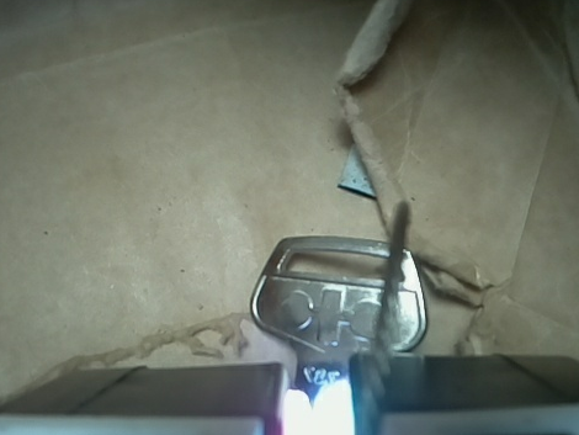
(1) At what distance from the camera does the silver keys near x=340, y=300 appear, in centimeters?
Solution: 7.0 cm
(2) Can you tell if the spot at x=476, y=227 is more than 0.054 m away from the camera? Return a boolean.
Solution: true
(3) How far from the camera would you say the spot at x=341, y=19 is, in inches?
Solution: 3.8 in
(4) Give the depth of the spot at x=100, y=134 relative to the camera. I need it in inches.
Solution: 3.2 in
